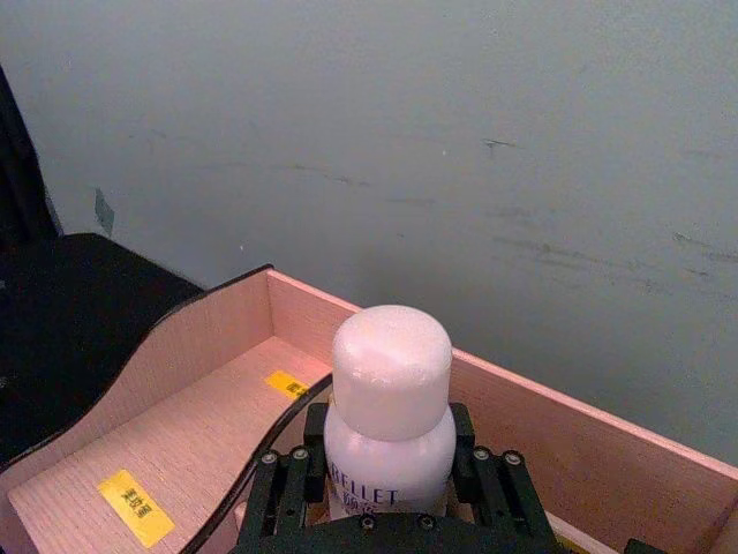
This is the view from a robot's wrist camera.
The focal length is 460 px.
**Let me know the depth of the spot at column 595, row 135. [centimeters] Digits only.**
23.7

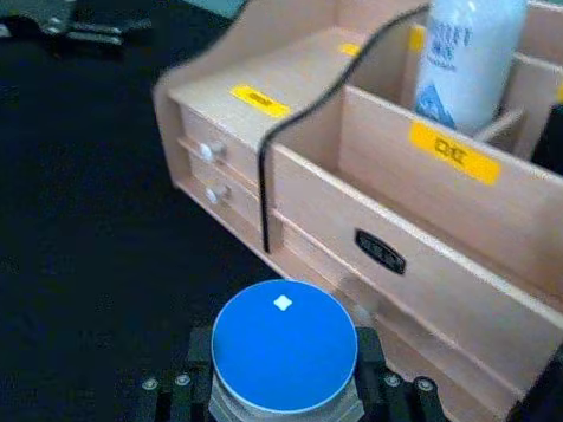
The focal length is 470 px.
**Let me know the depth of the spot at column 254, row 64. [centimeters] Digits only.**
34.7

